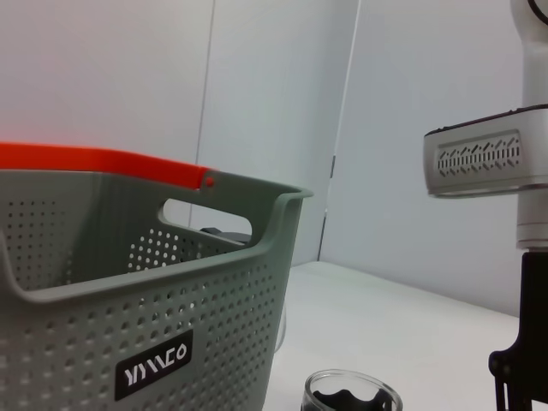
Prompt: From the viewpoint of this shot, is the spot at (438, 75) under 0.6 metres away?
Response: No.

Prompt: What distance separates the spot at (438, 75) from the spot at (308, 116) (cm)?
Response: Approx. 23 centimetres.

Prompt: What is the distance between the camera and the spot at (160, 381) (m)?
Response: Approx. 0.30 metres.

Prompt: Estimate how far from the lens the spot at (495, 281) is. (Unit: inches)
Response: Approx. 34 inches.

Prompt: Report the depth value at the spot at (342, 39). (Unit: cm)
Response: Approx. 92 centimetres.

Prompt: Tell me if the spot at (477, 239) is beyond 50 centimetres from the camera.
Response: Yes.

